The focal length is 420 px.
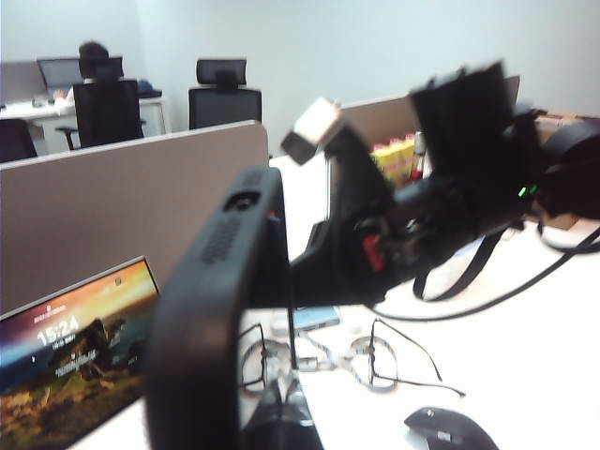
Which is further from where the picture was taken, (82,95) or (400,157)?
(82,95)

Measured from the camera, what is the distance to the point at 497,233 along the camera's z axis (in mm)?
297

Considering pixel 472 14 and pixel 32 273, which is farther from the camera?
pixel 472 14

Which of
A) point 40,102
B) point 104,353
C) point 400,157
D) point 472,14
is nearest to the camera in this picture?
point 104,353

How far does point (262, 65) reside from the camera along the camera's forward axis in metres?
3.411

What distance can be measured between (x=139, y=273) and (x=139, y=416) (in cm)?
20.8

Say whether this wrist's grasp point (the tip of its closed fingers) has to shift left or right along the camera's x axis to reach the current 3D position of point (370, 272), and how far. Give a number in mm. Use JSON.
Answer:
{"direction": "right", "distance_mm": 48}

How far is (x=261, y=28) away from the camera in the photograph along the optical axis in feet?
10.840

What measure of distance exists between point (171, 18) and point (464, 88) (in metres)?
4.581

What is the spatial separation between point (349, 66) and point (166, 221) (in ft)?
7.624

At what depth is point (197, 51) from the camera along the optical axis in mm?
3998

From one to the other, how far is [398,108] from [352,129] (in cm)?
102.4

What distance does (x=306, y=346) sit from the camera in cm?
75.5

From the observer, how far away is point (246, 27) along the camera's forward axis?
3.428m

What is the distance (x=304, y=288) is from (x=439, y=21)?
2436mm

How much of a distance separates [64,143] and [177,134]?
132.70 inches

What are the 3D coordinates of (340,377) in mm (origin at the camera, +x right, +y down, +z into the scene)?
(53, 245, 690)

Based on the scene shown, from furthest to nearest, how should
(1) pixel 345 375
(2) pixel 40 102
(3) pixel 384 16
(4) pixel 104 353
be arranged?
(2) pixel 40 102, (3) pixel 384 16, (1) pixel 345 375, (4) pixel 104 353

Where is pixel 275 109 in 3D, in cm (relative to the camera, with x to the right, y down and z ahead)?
(-26.7, -94.7, 345.2)

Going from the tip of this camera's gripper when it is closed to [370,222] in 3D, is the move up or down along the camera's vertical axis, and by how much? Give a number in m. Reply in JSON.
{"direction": "up", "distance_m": 0.040}

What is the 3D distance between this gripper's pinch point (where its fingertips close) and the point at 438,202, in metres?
0.208

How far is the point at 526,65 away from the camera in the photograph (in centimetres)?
209.0

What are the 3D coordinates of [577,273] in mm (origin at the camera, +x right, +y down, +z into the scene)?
(615, 108, 975)

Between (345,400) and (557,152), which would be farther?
(345,400)

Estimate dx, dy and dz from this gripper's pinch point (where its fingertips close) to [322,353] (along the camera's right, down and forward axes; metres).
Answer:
(0.035, 0.183, 0.639)

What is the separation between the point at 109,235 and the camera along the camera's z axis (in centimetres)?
72.7

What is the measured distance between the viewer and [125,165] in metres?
0.714
